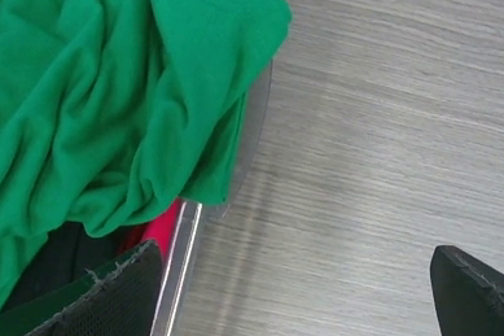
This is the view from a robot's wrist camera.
Question: Say whether the arm needs to shift left or right to align with the cloth at (82, 48).
Answer: left

Question: What is the projected distance from the fingertips to the cloth at (82, 48) along the approach direction? In centimetres, please.
Answer: 11.6

